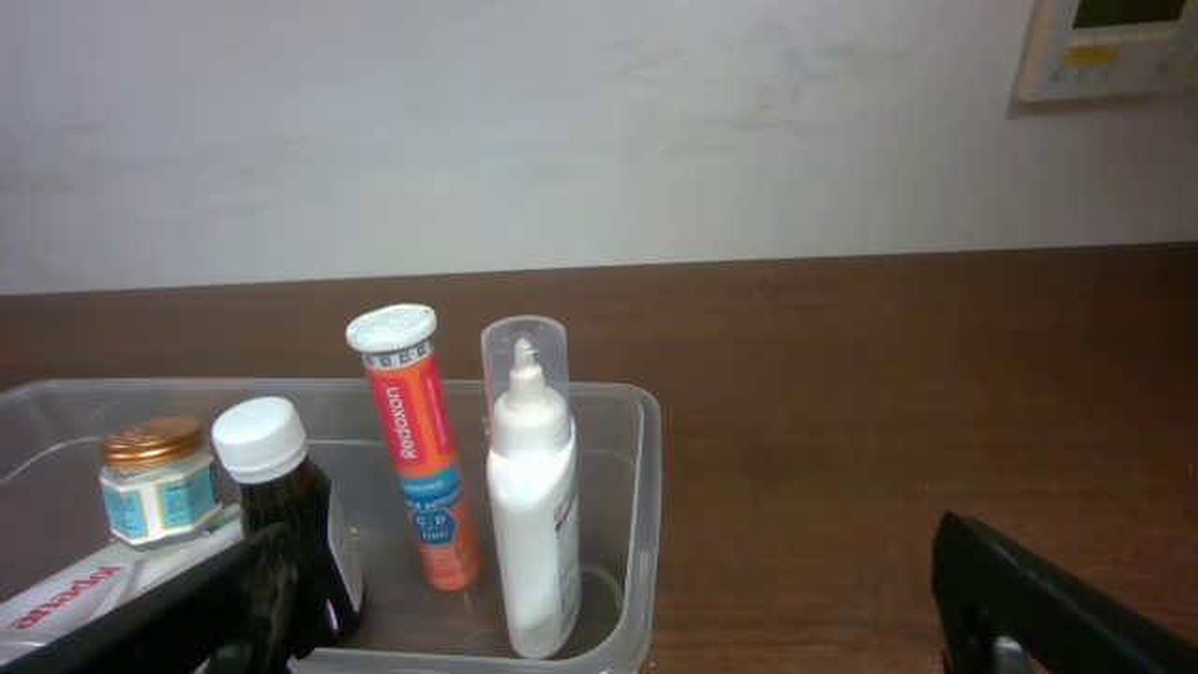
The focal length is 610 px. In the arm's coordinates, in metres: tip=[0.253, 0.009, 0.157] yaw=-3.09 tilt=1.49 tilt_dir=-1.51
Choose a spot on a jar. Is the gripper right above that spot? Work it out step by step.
Jar: at (160, 468)
Spot straight below the gripper: below the image
Offset right in the image ~ -0.199 m
Offset up in the image ~ 0.135 m
Image right, in the arm's axes = (cos(yaw), sin(yaw)) = (cos(-3.09), sin(-3.09)) = (-0.999, -0.052)
Image up, in the arm's axes = (-sin(yaw), cos(yaw)) = (0.052, -0.999)
Move = offset right * image right + offset up * image up = -0.199 * (-0.999, -0.052) + 0.135 * (0.052, -0.999) = (0.206, -0.125) m
New position = tip + move = (0.253, 0.009) + (0.206, -0.125) = (0.459, -0.116) m
Length of the move = sqrt(0.206**2 + (-0.125)**2) = 0.241 m
Lined up (within 0.02 m)? 0.241 >= 0.02, so no
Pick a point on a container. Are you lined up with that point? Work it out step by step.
Container: at (431, 630)
Spot straight below the gripper: below the image
Offset right in the image ~ -0.087 m
Offset up in the image ~ 0.109 m
Image right, in the arm's axes = (cos(yaw), sin(yaw)) = (cos(-3.09), sin(-3.09)) = (-0.999, -0.052)
Image up, in the arm's axes = (-sin(yaw), cos(yaw)) = (0.052, -0.999)
Move = offset right * image right + offset up * image up = -0.087 * (-0.999, -0.052) + 0.109 * (0.052, -0.999) = (0.093, -0.104) m
New position = tip + move = (0.253, 0.009) + (0.093, -0.104) = (0.346, -0.095) m
Length of the move = sqrt(0.093**2 + (-0.104)**2) = 0.140 m
Lined up (within 0.02 m)? 0.140 >= 0.02, so no
